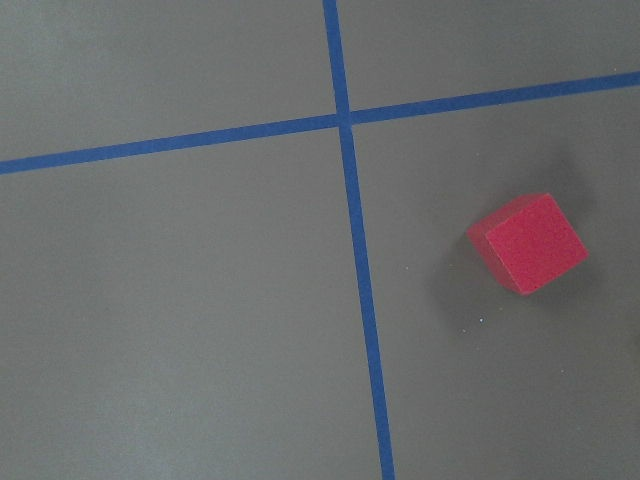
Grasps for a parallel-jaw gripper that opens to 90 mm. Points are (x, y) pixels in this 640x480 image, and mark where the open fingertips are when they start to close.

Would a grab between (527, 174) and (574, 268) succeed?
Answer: Yes

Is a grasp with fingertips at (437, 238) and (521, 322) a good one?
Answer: No

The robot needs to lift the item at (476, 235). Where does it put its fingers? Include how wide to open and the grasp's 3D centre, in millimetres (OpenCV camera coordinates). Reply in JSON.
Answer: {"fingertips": [[474, 200], [561, 282]], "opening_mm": 85, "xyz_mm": [140, 0, 327]}

